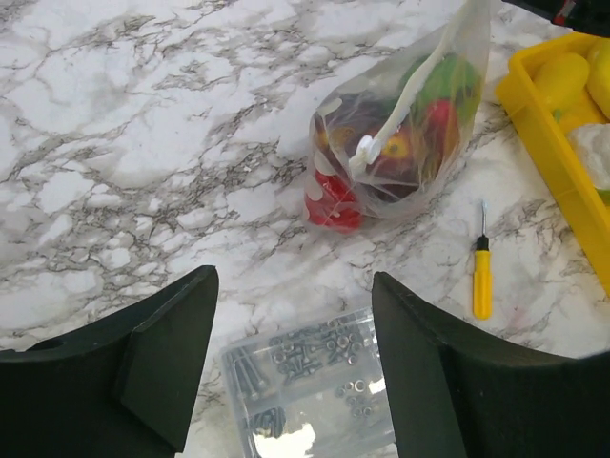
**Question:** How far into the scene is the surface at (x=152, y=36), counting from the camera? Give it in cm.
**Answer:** roughly 46.3 centimeters

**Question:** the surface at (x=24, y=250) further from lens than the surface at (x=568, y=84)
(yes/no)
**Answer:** no

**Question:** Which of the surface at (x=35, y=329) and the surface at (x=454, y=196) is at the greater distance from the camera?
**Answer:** the surface at (x=454, y=196)

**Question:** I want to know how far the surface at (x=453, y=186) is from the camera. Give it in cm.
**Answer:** roughly 48.0 centimeters

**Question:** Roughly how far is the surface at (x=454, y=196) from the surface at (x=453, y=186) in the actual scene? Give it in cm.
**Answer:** roughly 1.3 centimeters

